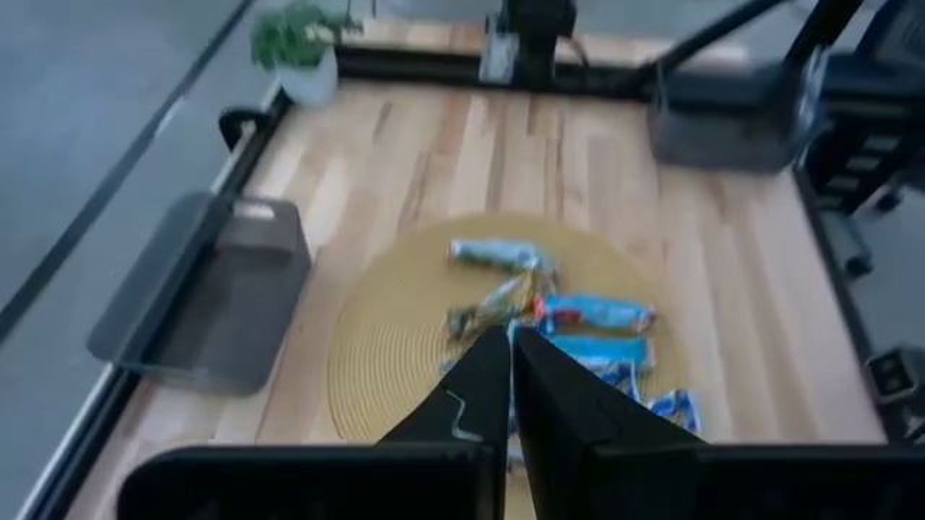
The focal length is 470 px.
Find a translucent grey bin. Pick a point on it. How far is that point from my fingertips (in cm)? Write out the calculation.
Where the fingertips would meet: at (510, 346), depth ≈ 11.0 cm
Translucent grey bin: at (708, 142), depth ≈ 60.3 cm
Ahead = object depth - fingertip depth = 60.3 - 11.0 = 49.3 cm
Right of the fingertips ≈ 30.4 cm
Down from the fingertips ≈ -17.7 cm
Total distance = √(ahead² + right² + down²) = √(49.3² + 30.4² + (-17.7)²) = 60.6 cm
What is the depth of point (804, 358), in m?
0.478
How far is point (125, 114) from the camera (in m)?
1.940
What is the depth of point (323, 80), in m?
0.672
